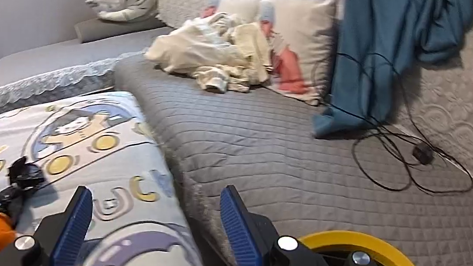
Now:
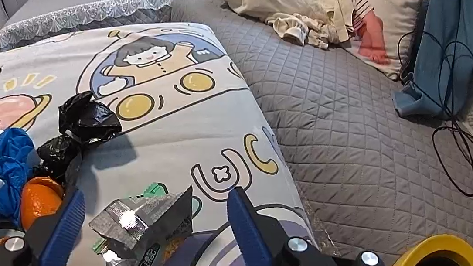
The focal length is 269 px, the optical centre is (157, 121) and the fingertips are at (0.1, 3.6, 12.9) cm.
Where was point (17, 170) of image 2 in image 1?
out of view
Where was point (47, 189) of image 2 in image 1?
[0, 220]
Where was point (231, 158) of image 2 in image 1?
[119, 193]
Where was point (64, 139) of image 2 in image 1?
[12, 189]
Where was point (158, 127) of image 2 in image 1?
[73, 177]
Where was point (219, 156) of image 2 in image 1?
[110, 193]
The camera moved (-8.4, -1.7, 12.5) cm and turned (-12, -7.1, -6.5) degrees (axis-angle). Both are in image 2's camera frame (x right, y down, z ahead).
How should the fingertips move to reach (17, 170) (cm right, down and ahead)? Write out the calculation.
Same point in image 1: out of view, so can't triangulate
Estimated depth ≈ 23.9 cm
Right of the camera ≈ -14.0 cm
Down from the camera ≈ 4.9 cm
From the fingertips = (right, down, depth) − fingertips = (-14.0, 4.9, 23.9) − (0.1, 3.6, 12.9) = (-14.1, 1.3, 11.0) cm
Between the fingers? no
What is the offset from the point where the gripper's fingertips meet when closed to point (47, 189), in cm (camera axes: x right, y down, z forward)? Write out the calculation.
Same point in image 1: (0, 220)
Lens distortion: too large to triangulate
Estimated depth ≈ 21.3 cm
Right of the camera ≈ -9.4 cm
Down from the camera ≈ 5.9 cm
From the fingertips = (right, down, depth) − fingertips = (-9.4, 5.9, 21.3) − (0.1, 3.6, 12.9) = (-9.5, 2.3, 8.4) cm
Between the fingers? no
